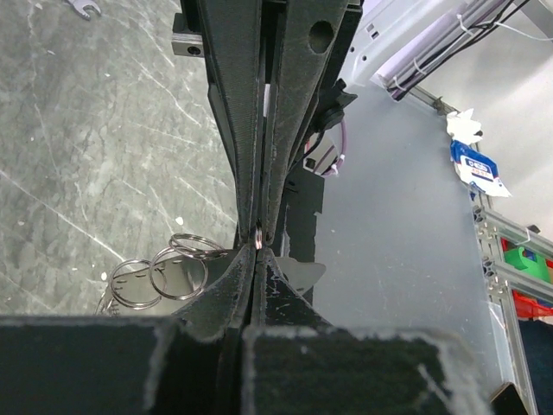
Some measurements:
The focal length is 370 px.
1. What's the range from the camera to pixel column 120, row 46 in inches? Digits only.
20.2
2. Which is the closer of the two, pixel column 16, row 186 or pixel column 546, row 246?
pixel column 16, row 186
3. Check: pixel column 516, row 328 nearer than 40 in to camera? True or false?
True.
